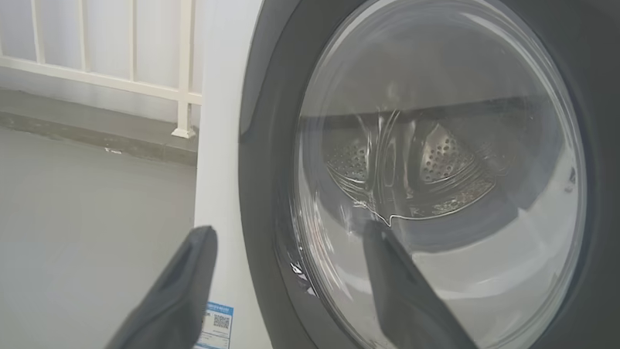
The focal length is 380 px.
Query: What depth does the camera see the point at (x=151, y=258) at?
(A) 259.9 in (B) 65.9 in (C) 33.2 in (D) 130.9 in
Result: C
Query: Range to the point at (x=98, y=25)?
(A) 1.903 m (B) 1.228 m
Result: B
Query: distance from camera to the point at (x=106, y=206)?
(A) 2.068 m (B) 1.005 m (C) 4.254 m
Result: B
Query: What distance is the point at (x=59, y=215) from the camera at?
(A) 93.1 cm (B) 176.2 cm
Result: A
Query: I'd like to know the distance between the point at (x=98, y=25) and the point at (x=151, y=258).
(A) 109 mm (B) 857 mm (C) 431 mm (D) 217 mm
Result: B
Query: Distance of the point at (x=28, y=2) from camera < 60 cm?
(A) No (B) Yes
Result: A
